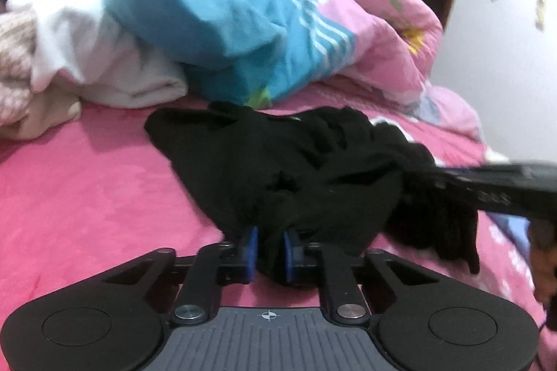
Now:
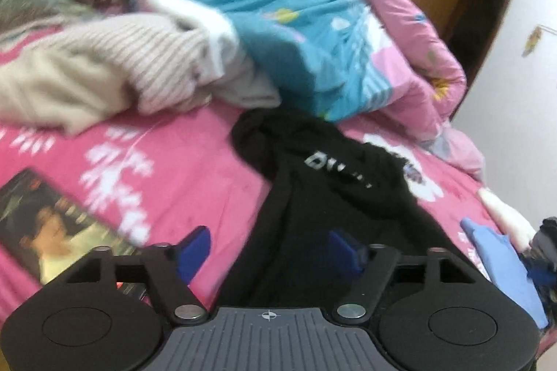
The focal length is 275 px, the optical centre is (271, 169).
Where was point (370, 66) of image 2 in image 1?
[317, 16]
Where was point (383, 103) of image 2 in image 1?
[345, 58]
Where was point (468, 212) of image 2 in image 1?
hidden
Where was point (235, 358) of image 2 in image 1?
on the gripper
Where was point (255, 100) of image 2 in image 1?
[149, 92]
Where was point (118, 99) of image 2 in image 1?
out of view
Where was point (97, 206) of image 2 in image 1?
out of view
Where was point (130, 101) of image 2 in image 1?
out of view
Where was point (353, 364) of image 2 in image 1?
on the gripper
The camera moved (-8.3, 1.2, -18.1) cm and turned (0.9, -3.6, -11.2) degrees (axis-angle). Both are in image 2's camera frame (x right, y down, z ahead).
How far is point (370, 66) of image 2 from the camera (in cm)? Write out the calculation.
Same point in image 1: (317, 16)
Lens distortion: too large to triangulate
Depth by eye: about 62.8 cm
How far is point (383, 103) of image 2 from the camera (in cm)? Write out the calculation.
Same point in image 1: (345, 58)
Lens distortion: too large to triangulate
Depth by eye: about 61.2 cm
